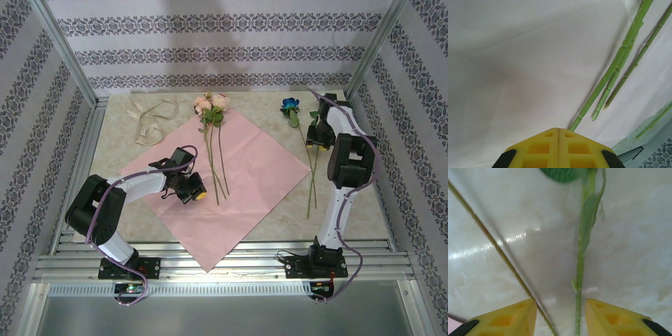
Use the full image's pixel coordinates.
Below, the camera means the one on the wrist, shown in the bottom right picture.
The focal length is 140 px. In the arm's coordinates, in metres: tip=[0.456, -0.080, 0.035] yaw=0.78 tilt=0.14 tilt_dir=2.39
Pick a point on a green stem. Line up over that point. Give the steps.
Green stem: at (580, 266)
Where the gripper would land: (561, 285)
Gap right in the picture ≈ 0.016 m
Gap up in the picture ≈ 0.018 m
Picture right, in the arm's axes = (cos(yaw), sin(yaw)) = (cos(0.78), sin(0.78)) = (0.711, 0.703)
Picture up, in the arm's axes = (-sin(yaw), cos(yaw)) = (-0.703, 0.711)
Move = gap right * picture right + gap up * picture up = 0.016 * (0.711, 0.703) + 0.018 * (-0.703, 0.711) = (-0.001, 0.024) m
Goal = tip + move = (0.456, -0.080) + (-0.001, 0.024) = (0.455, -0.056) m
Length of the move = sqrt((-0.001)^2 + 0.024^2) = 0.024 m
Lined up before the move (within 0.02 m)? 0.024 >= 0.02, so no
